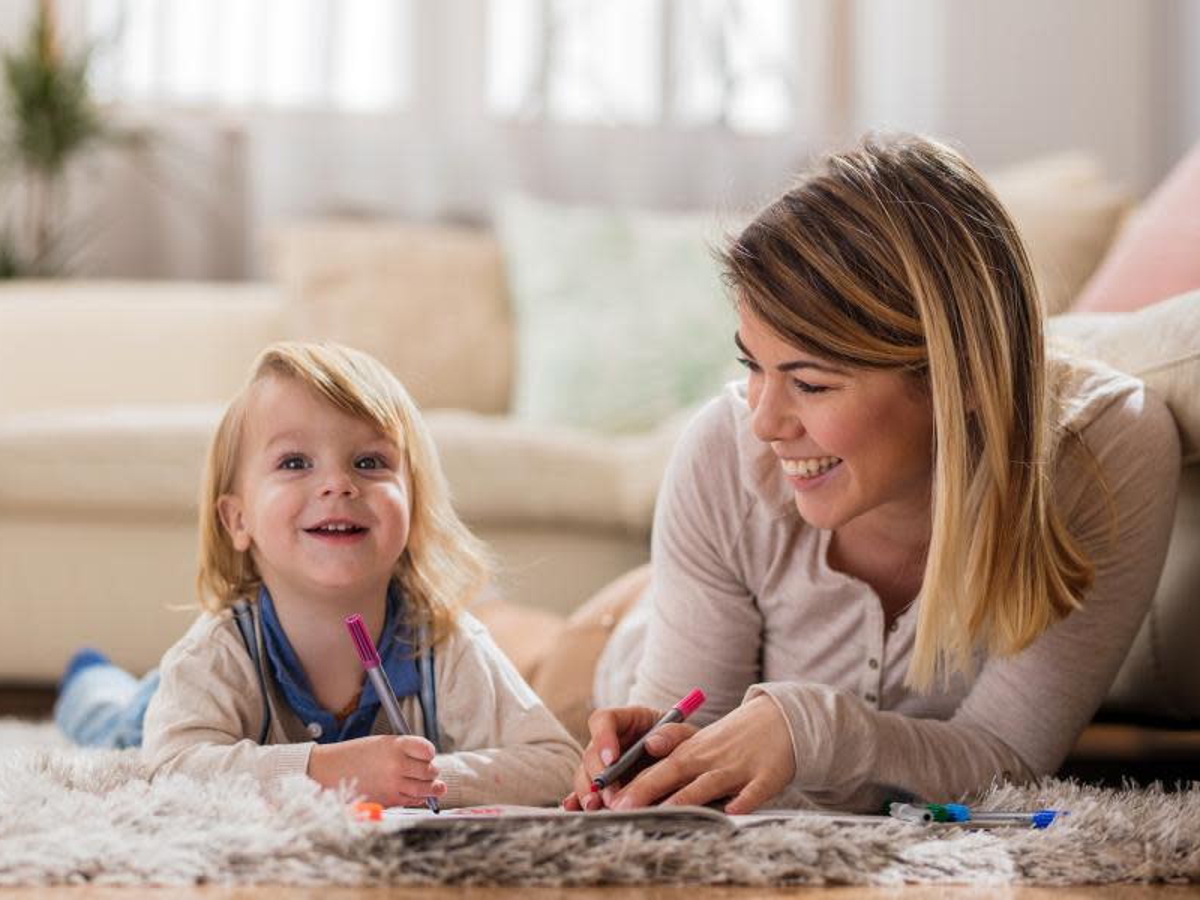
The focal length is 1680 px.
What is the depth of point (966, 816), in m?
1.244
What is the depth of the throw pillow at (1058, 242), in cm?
289.3
